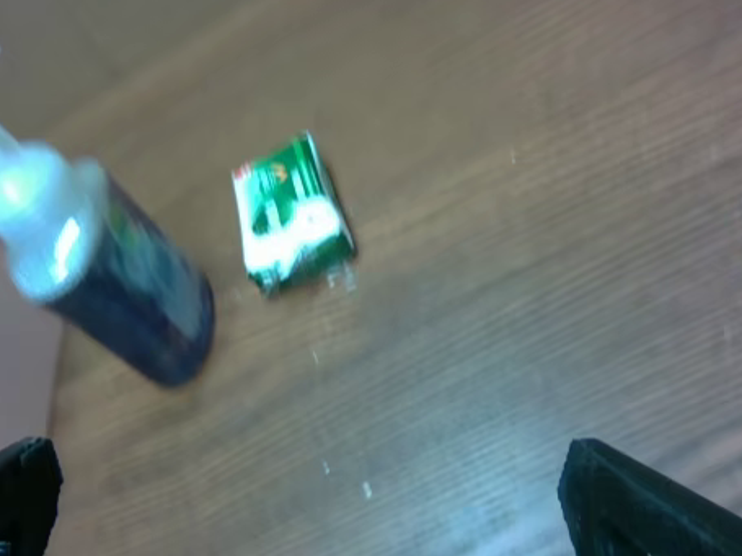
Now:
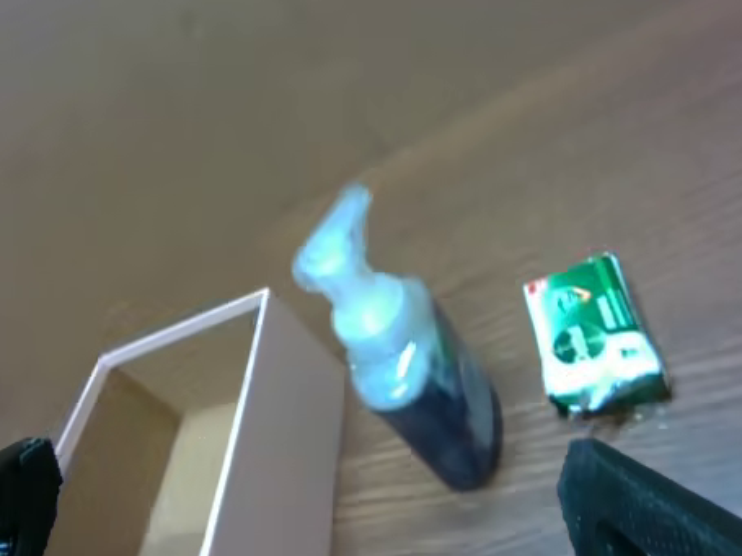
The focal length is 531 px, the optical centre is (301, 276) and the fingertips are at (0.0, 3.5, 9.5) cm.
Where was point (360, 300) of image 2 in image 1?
[0, 172]
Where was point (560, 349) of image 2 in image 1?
[256, 226]
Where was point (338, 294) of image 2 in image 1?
out of view
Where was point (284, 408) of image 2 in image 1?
out of view
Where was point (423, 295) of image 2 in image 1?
[96, 174]
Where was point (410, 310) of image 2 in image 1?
[63, 179]
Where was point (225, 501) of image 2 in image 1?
out of view
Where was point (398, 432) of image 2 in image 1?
[85, 330]
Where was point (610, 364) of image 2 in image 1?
[299, 232]
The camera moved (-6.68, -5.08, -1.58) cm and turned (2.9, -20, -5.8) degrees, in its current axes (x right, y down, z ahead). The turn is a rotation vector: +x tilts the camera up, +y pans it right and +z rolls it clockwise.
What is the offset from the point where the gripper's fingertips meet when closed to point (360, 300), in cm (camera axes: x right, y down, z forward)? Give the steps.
Same point in image 1: (0, 172)
Lens distortion: small
Without the rotation = (0, 172) rotated by (-2.9, 20, 5.8) degrees = (222, 193)
Parallax in x = 222 - 360 = -138 px
Pixels from centre = 222 - 301 = -79 px
Depth = (focal length * move right - pixels from centre * move ahead) / parallax = (531 * (-6.68) - (-79) * (-1.58)) / (-138) = (-3547.08 - 124.82) / (-138) = -3671.9 / (-138) = 26.6 cm
Right of the camera = (x - centre x) * depth / focal length = (360 - 301) * 26.6 / 531 = 3.0 cm
Down from the camera = (y - centre y) * depth / focal length = (300 - 276) * 26.6 / 531 = 1.2 cm
From the fingertips = (right, down, depth) - fingertips = (3.0, 1.2, 26.6) - (0.0, 3.5, 9.5) = (3.0, -2.3, 17.1) cm
Would closing now pinch that exact spot? no
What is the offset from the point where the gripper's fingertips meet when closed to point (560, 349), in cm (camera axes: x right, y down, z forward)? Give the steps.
Same point in image 1: (256, 226)
Lens distortion: small
Without the rotation = (256, 226) rotated by (-2.9, 20, 5.8) degrees = (449, 257)
Parallax in x = 449 - 560 = -111 px
Pixels from centre = 449 - 301 = 148 px
Depth = (focal length * move right - pixels from centre * move ahead) / parallax = (531 * (-6.68) - 148 * (-1.58)) / (-111) = (-3547.08 - (-233.84)) / (-111) = -3313.24 / (-111) = 29.8 cm
Right of the camera = (x - centre x) * depth / focal length = (560 - 301) * 29.8 / 531 = 14.5 cm
Down from the camera = (y - centre y) * depth / focal length = (349 - 276) * 29.8 / 531 = 4.1 cm
From the fingertips = (right, down, depth) - fingertips = (14.5, 4.1, 29.8) - (0.0, 3.5, 9.5) = (14.5, 0.6, 20.3) cm
Would closing now pinch that exact spot? no
